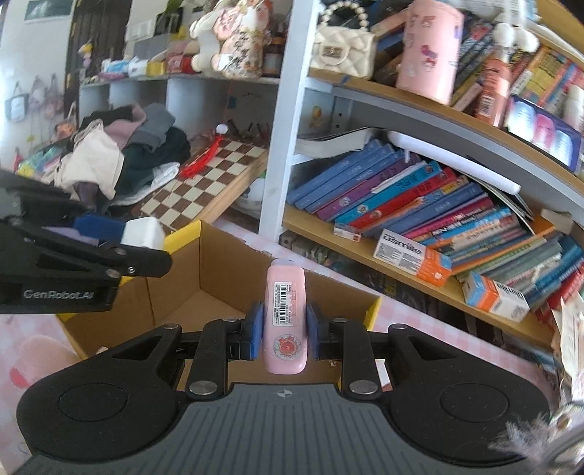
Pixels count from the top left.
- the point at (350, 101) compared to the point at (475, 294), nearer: The point at (475, 294).
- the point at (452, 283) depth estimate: 44.8 cm.
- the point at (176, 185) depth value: 50.5 cm.
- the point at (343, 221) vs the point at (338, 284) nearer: The point at (338, 284).
